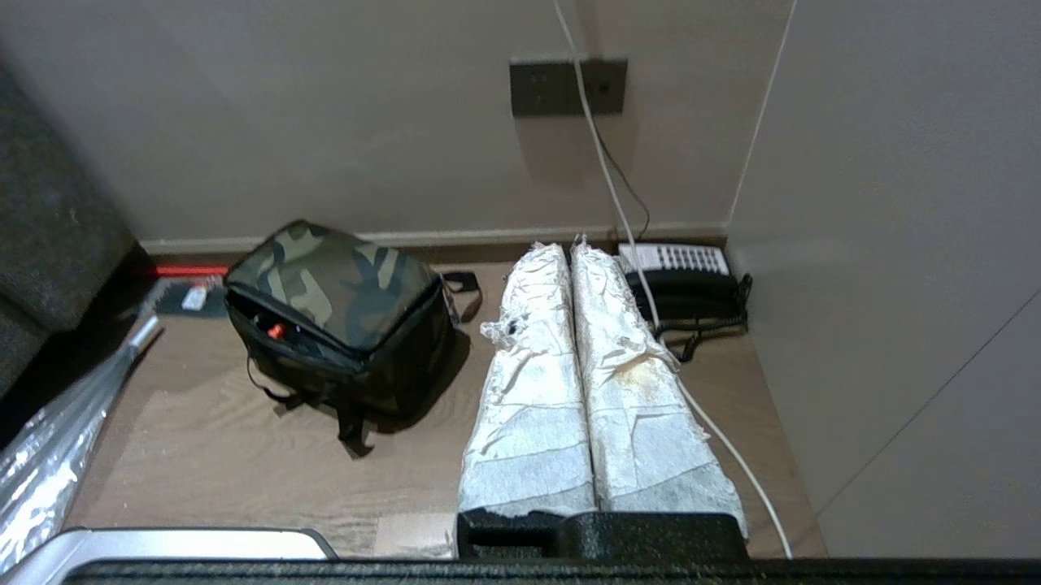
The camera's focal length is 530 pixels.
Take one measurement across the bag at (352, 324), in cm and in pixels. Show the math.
Actual size ≈ 36.3 cm
Edges: (259, 244), (427, 388)
Apparent size = sqrt((427 - 259)^2 + (388 - 244)^2) = 221 px
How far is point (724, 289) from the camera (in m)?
0.909
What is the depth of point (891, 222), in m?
0.534
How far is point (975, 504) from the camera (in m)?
0.441
